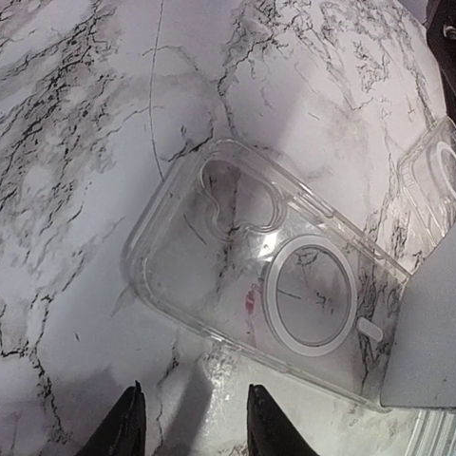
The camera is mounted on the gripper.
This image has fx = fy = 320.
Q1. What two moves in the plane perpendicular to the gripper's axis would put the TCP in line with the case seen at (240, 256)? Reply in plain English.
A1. The move is 1.8 cm to the right and 2.6 cm up.

